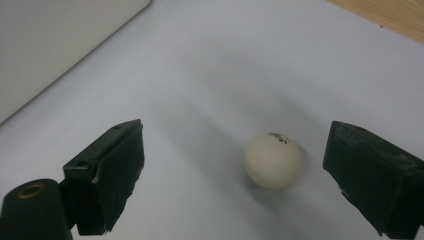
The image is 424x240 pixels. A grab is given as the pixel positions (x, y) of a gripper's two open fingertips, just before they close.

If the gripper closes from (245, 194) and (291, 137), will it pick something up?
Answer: Yes

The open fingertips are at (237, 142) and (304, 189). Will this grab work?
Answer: Yes

